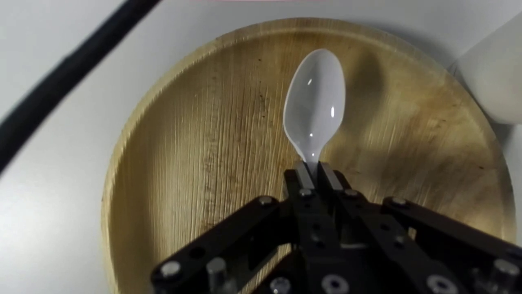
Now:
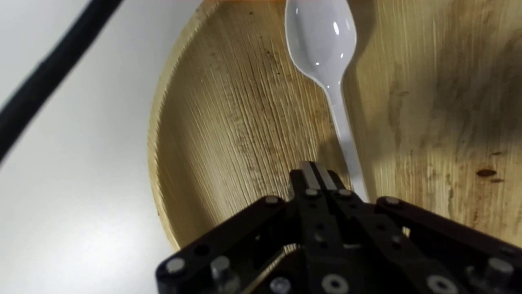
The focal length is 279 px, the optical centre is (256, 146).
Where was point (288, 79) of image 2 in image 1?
[270, 124]
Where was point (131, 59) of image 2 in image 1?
[139, 51]
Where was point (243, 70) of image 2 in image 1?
[235, 101]
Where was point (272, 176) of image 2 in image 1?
[224, 202]
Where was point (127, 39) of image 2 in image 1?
[143, 33]
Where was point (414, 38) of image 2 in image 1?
[377, 132]
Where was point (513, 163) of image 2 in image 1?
hidden
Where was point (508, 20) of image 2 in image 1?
[446, 147]
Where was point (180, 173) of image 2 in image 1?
[140, 169]
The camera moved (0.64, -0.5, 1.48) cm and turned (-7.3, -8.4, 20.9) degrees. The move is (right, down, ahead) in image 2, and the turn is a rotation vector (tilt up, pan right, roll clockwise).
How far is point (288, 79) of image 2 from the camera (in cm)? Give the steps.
In image 1: (270, 124)
Lens distortion: small
Corrected for the turn = (270, 124) rotated by (7.3, 8.4, -20.9) degrees = (296, 76)
Parallax in x = 296 - 288 = 8 px, too small to triangulate
Estimated depth ≈ 17.5 cm
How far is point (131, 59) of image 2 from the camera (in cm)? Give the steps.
In image 1: (139, 51)
Lens distortion: small
Corrected for the turn = (139, 51) rotated by (7.3, 8.4, -20.9) degrees = (149, 58)
Parallax in x = 149 - 131 = 18 px
Pixels from centre = 149 - 256 = -107 px
Depth = (focal length × move right - pixels from centre × move ahead) / parallax = (279 × 0.64 - (-107) × 1.48) / 18 = (178.56 - (-158.36)) / 18 = 336.92 / 18 = 18.7 cm
